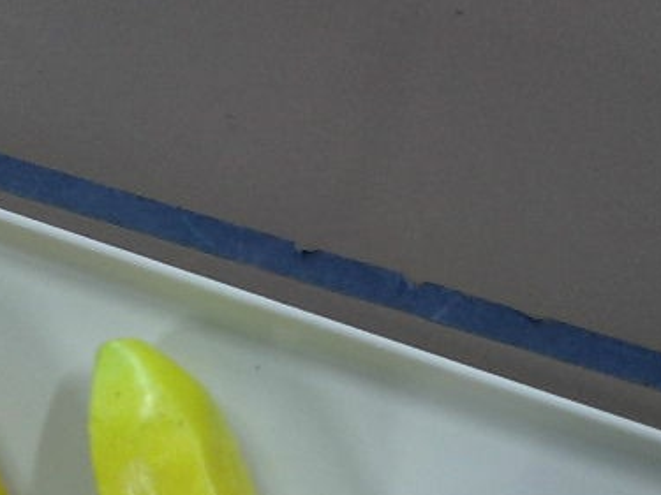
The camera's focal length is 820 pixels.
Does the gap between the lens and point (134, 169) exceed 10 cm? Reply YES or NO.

YES

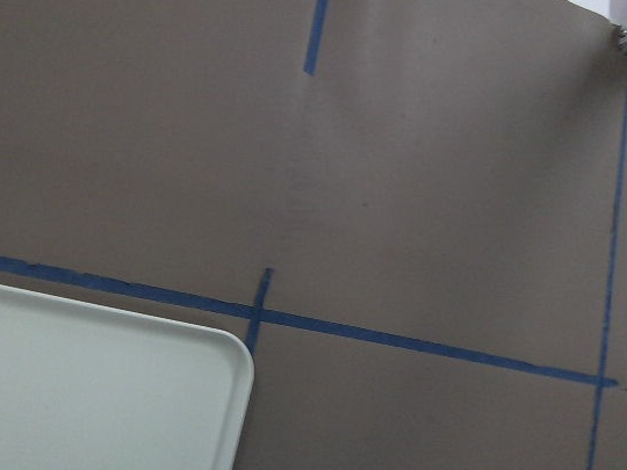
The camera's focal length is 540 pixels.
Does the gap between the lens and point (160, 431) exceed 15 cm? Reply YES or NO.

YES

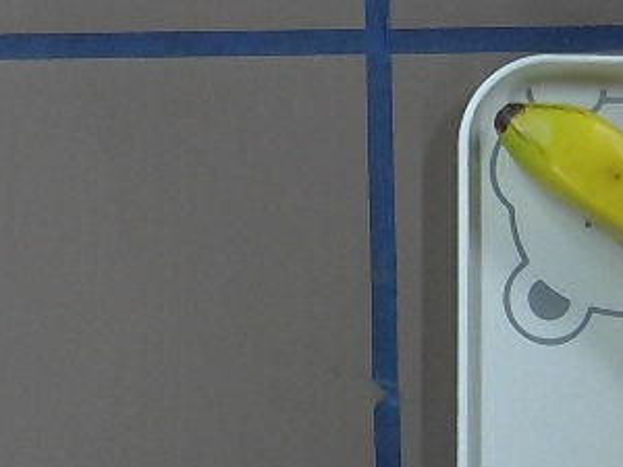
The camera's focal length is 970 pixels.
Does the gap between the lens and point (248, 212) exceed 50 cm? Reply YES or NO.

NO

